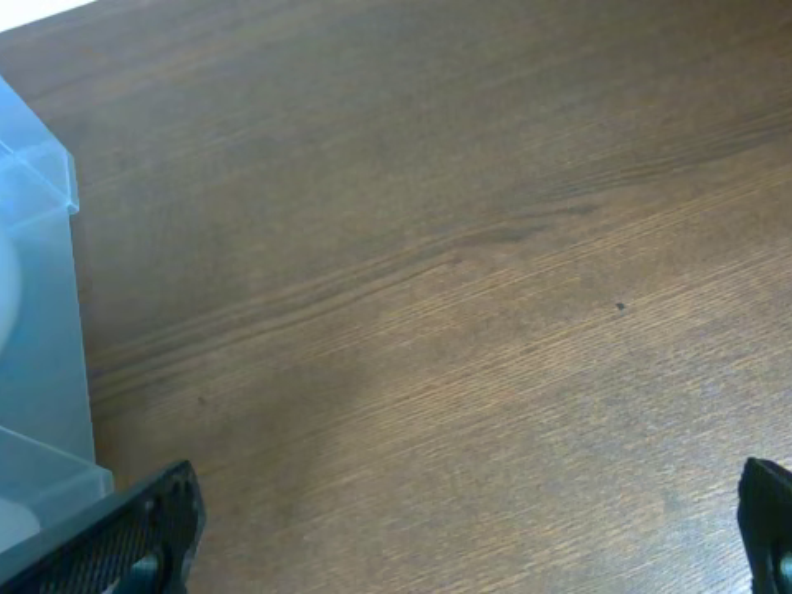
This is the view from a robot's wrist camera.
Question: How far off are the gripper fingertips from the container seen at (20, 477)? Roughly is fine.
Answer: Looks like 0.30 meters.

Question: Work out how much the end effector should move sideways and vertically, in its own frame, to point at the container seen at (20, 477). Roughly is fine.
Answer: It's 0.23 meters to the left and 0.13 meters down.

